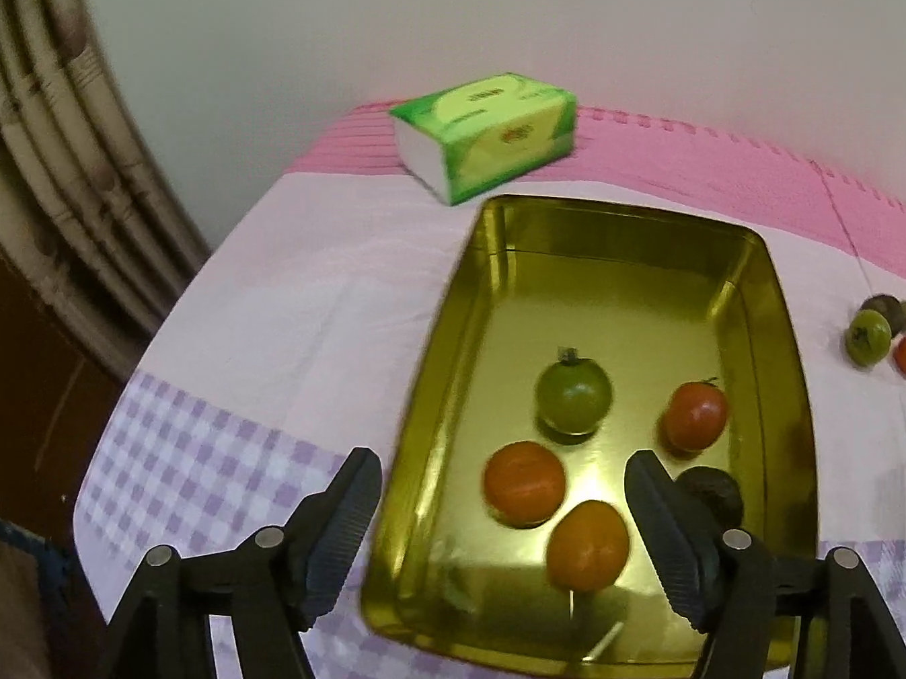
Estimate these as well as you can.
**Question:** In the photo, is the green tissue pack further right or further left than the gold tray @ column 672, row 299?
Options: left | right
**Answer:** left

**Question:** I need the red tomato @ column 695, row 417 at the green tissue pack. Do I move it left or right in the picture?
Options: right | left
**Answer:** left

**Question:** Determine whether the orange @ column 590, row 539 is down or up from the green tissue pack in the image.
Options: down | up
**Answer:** down

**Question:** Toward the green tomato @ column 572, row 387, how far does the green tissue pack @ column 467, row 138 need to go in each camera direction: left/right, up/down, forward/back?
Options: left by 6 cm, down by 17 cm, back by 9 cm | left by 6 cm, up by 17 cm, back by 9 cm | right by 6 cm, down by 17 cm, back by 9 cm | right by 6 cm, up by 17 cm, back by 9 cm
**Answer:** right by 6 cm, down by 17 cm, back by 9 cm

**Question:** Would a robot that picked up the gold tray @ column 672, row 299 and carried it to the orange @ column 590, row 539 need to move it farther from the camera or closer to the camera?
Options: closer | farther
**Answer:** closer

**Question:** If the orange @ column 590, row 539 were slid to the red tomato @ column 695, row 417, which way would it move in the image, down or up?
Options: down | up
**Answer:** up

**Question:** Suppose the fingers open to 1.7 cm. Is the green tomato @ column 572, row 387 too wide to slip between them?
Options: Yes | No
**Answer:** Yes

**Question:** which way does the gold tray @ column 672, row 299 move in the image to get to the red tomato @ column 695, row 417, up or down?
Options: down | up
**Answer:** down

